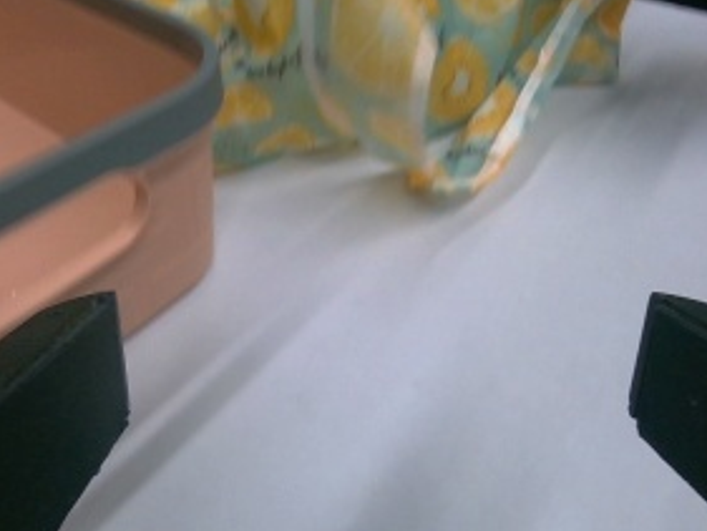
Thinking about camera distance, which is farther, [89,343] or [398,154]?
[398,154]

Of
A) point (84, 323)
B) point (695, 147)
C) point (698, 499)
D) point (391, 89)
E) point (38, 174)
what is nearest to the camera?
point (84, 323)

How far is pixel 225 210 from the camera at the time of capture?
0.849 ft

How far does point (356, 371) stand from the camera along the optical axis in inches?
8.08

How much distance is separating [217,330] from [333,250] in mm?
66

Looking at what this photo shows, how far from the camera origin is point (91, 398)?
75 millimetres

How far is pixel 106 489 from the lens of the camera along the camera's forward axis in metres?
0.165

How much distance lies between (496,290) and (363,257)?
0.196 ft

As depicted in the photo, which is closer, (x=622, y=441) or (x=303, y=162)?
(x=622, y=441)

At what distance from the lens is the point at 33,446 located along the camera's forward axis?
0.207 feet

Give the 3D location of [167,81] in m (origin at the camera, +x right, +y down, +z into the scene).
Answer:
(-0.069, -0.068, 0.200)

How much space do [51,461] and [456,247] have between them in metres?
0.210

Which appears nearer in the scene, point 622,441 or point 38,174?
point 38,174

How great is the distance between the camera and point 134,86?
0.216 m

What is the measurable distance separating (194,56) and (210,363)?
0.355 ft

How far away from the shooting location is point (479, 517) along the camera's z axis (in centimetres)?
17.3

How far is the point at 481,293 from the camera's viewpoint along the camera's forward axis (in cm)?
23.8

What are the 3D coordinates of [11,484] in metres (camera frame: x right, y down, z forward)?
(-0.039, 0.025, 0.060)

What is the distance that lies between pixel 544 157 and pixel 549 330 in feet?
0.405

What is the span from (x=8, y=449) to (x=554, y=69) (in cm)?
32.2

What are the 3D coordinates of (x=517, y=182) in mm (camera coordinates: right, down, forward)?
(86, -44, 293)

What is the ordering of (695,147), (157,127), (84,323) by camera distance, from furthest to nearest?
(695,147), (157,127), (84,323)

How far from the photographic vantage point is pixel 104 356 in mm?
79
